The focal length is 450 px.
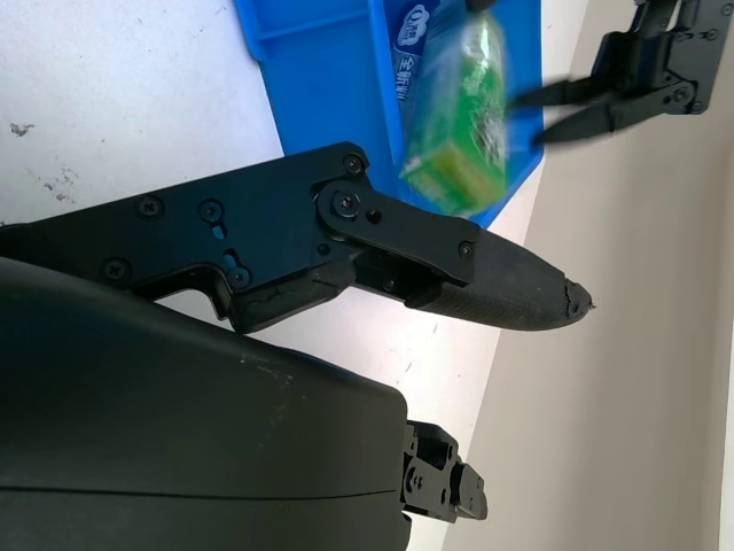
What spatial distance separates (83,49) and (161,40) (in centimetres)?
3.3

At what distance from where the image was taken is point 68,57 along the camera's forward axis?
163mm

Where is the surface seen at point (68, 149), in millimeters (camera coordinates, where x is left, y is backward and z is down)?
(116, -167, -48)

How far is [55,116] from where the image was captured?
162mm

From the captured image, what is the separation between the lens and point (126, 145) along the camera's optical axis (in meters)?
0.185

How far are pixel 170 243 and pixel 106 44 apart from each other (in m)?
0.153

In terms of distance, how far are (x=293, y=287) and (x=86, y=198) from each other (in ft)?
0.474

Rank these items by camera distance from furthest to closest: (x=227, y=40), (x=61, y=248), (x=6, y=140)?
(x=227, y=40), (x=6, y=140), (x=61, y=248)

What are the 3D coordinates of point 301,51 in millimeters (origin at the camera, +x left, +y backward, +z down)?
(35, -206, -104)

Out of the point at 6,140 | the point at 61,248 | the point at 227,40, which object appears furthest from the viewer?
the point at 227,40

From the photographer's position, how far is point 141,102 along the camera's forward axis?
187mm

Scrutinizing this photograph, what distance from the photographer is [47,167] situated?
16.3 centimetres

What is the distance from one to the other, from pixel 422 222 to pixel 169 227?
0.142ft

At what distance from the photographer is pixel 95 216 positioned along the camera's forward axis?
2.54 inches

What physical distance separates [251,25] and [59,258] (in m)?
0.186

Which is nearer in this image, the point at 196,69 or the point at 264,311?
the point at 264,311

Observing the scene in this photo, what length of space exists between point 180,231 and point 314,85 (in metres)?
0.166

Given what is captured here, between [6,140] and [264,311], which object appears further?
[6,140]

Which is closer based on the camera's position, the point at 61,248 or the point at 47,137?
the point at 61,248

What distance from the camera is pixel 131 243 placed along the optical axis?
0.216 feet

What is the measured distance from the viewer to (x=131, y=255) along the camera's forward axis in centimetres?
6.6

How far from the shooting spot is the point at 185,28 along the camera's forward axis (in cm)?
19.7

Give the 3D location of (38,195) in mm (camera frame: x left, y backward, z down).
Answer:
(123, -162, -29)
